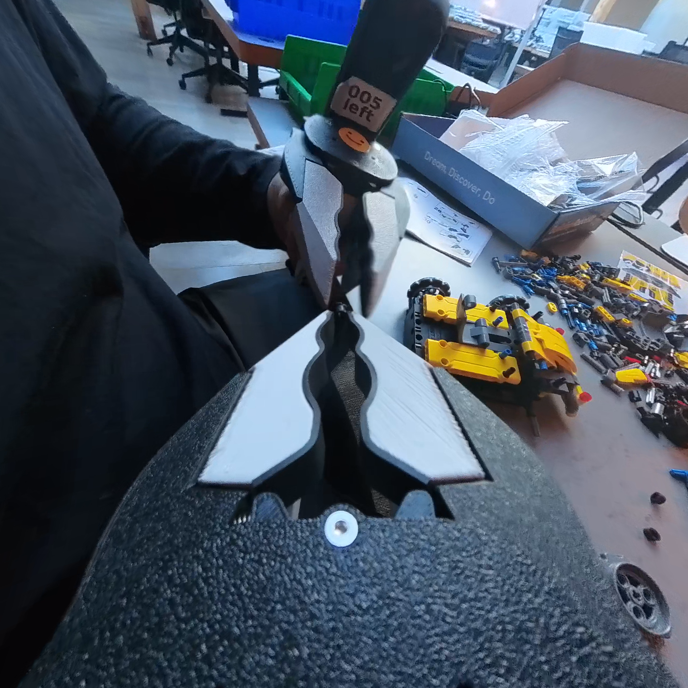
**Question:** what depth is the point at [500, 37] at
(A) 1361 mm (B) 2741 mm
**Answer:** (B)

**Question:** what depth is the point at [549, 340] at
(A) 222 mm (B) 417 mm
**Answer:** (A)

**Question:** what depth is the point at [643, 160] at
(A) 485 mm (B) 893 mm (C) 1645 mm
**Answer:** (A)

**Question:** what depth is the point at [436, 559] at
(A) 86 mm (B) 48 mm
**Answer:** (B)

